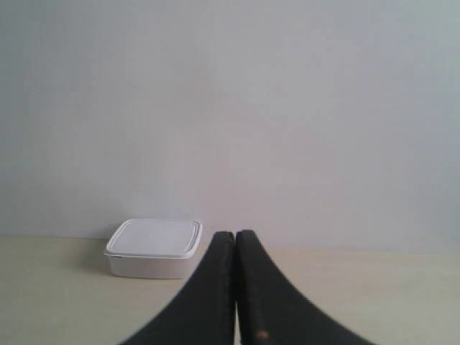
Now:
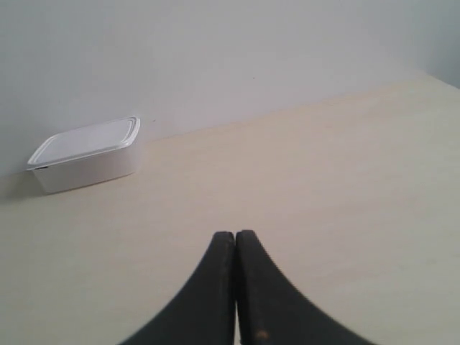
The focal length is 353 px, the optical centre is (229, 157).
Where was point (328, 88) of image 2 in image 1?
[371, 242]
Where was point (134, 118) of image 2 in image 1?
[197, 224]
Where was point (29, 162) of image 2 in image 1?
[107, 247]
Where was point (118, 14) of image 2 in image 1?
[209, 148]
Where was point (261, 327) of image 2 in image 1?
on the gripper
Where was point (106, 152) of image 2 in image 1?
[170, 258]
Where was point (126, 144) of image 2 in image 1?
[187, 255]
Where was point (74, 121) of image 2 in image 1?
[148, 213]
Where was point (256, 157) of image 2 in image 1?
hidden
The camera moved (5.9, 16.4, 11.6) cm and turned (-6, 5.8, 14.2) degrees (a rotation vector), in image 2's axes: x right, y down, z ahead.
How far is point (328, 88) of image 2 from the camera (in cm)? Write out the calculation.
Match in image 1: (371, 242)
Lens distortion: small
Corrected for the turn = (371, 242) rotated by (6, -5.8, -14.2) degrees = (341, 171)
Disparity in y = 171 - 88 = 83 px
Pixels from centre = 171 - 157 = 14 px
Depth = (focal length * move down - pixels from centre * move ahead) / disparity = (353 * 16.4 - 14 * 11.6) / 83 = (5789.2 - 162.4) / 83 = 5626.8 / 83 = 67.8 cm
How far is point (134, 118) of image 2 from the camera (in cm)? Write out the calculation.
Match in image 1: (197, 224)
Lens distortion: small
Corrected for the turn = (197, 224) rotated by (6, -5.8, -14.2) degrees = (175, 197)
Disparity in y = 197 - 118 = 79 px
Pixels from centre = 197 - 157 = 40 px
Depth = (focal length * move down - pixels from centre * move ahead) / disparity = (353 * 16.4 - 40 * 11.6) / 79 = (5789.2 - 464) / 79 = 5325.2 / 79 = 67.4 cm
